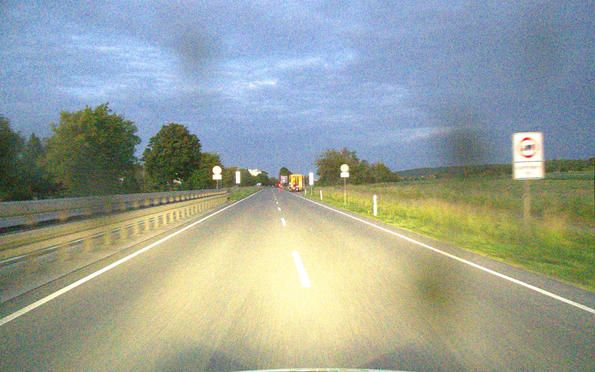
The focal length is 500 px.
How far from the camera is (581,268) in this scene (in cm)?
940

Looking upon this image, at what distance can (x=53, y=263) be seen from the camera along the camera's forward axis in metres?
9.38

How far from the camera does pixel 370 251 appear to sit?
11.8m

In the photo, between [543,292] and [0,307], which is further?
[543,292]

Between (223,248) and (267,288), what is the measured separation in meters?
4.78

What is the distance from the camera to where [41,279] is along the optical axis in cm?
799

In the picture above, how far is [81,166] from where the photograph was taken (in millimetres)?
49674

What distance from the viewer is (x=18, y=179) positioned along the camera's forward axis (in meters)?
52.5

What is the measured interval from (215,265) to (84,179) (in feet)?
153

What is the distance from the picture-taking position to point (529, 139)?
14.1 meters

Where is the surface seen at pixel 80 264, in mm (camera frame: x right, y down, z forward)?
(-4241, 1477, 9544)

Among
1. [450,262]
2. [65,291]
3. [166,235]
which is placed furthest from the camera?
[166,235]

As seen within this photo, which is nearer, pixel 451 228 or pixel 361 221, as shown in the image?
pixel 451 228

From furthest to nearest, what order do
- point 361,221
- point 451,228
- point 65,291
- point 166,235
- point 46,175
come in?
point 46,175 → point 361,221 → point 451,228 → point 166,235 → point 65,291

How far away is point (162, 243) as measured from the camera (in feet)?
43.1

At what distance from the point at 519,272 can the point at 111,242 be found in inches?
371

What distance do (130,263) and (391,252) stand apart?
5801 millimetres

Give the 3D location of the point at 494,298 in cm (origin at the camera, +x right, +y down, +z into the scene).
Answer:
(264, 151, 688)

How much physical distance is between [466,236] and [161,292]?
10.3 m

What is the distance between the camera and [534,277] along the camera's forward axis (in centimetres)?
849

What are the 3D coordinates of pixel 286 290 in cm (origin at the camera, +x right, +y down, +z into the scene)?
(-23, 148, 724)

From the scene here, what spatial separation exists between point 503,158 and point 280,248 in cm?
642

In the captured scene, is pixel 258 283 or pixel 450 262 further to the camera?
pixel 450 262
